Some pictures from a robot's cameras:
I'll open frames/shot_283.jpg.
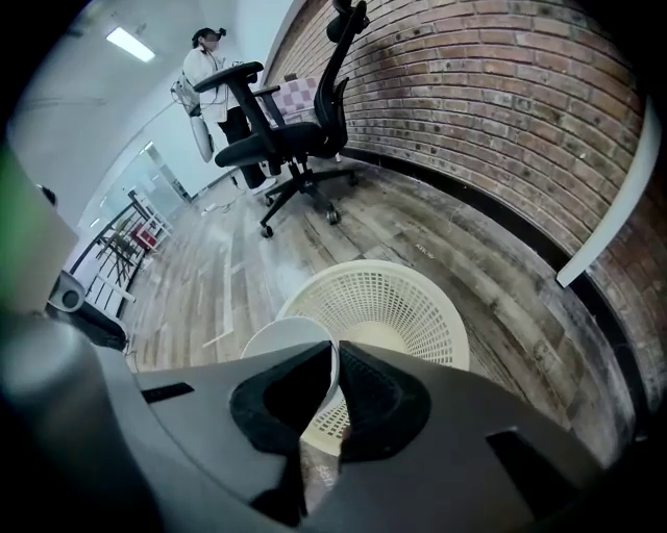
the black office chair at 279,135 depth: 48 cm
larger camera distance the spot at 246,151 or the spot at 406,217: The spot at 406,217
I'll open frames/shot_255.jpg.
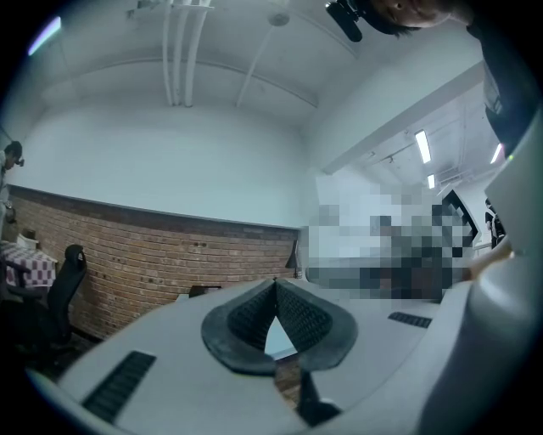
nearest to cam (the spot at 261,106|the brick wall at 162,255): The brick wall at 162,255
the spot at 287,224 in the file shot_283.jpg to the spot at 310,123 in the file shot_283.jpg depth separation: 37 cm
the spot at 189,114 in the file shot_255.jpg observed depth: 113 cm
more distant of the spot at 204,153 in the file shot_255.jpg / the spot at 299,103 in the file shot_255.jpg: The spot at 299,103 in the file shot_255.jpg
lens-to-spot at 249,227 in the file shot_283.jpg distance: 99 cm
